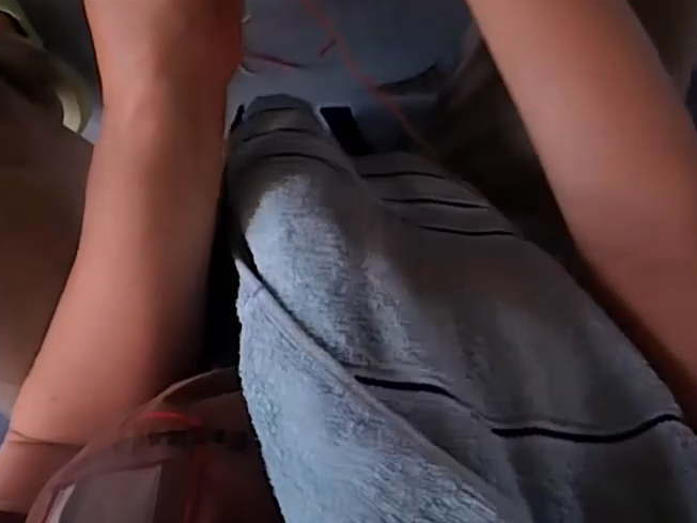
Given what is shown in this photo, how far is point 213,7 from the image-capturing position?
230 mm

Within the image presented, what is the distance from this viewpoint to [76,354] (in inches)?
11.22

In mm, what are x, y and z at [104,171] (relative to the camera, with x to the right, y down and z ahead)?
(-96, -36, 247)

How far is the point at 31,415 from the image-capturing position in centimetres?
29.7

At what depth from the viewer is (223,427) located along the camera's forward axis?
0.223 m

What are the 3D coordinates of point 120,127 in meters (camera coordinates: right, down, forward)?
(-0.084, -0.051, 0.233)

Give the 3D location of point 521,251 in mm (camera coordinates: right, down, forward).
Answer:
(81, -4, 295)

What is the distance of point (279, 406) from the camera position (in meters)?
0.203

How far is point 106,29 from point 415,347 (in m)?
0.156

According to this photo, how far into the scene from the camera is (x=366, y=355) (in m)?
0.212

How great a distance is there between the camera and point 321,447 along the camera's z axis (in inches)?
7.29

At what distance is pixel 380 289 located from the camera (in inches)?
9.16

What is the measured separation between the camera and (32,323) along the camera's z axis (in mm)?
293
